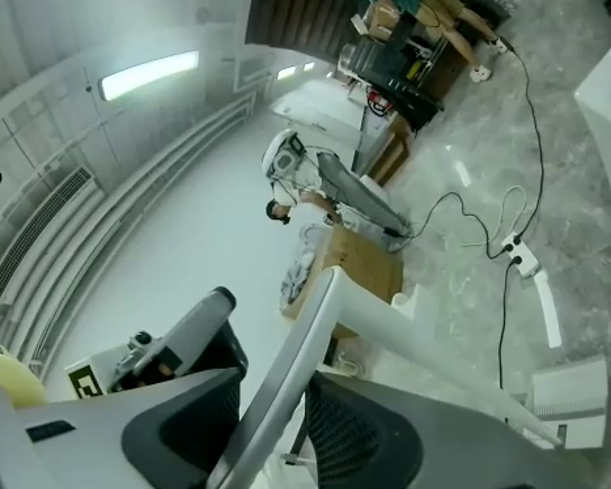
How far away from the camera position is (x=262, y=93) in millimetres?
3868

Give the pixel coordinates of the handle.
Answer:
[293,364]

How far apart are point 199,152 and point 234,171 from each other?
0.569 metres

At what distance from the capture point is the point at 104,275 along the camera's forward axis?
135.6cm

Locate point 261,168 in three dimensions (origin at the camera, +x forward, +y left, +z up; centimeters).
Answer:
(278.0, 61.4, 112.3)

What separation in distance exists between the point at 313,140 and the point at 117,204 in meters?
3.336

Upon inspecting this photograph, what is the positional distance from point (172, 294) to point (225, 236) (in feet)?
2.746

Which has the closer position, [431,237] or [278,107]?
[431,237]

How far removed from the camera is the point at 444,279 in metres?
1.083

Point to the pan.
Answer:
(569, 399)

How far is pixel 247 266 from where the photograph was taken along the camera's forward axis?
1945 mm

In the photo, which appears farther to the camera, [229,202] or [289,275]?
[229,202]

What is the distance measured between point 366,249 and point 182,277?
1659 mm

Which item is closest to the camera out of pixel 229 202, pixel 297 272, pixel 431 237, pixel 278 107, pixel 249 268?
pixel 431 237

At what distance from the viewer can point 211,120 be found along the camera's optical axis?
7.730ft

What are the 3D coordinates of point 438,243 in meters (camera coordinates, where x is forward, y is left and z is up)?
(1.263, -0.906, 0.026)

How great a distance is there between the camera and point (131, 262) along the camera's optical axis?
5.042ft

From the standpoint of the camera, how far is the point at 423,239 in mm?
1445

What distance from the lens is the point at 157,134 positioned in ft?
6.223
